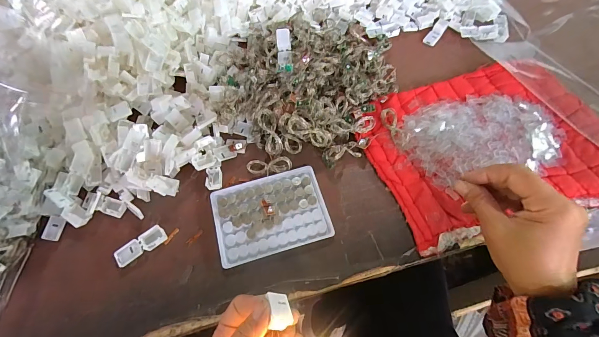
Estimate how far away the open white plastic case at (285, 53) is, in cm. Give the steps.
Edges: (282, 28), (285, 72)
Actual span ≈ 5.8 cm
Apparent span = √((285 - 282)² + (72 - 28)²) = 44 px
Focal length ≈ 300 px
Depth = focal length · actual span / apparent span = 300 · 5.8 / 44 = 39.5 cm
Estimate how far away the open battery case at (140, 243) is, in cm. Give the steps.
Edges: (115, 261), (164, 230)
Actual span ≈ 6.6 cm
Apparent span = √((164 - 115)² + (261 - 230)²) = 58 px
Depth = focal length · actual span / apparent span = 300 · 6.6 / 58 = 34.1 cm
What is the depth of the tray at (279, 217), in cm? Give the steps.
Edges: (216, 233), (324, 199)
Actual span ≈ 13.4 cm
Apparent span = √((324 - 216)² + (233 - 199)²) = 113 px
Depth = focal length · actual span / apparent span = 300 · 13.4 / 113 = 35.6 cm
